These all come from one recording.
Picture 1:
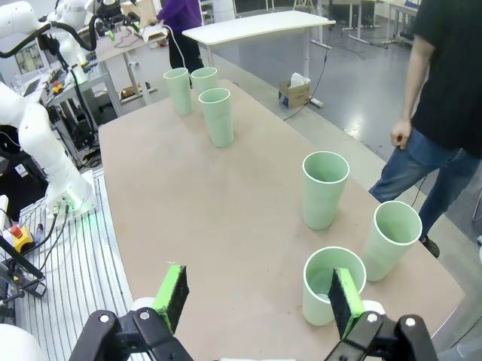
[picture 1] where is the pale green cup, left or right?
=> Right
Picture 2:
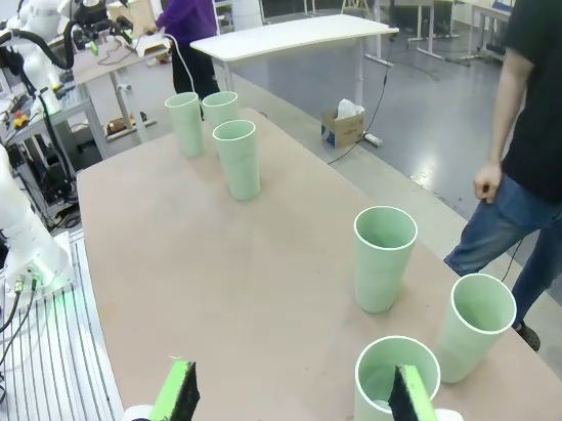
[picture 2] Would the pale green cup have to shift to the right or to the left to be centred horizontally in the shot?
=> Left
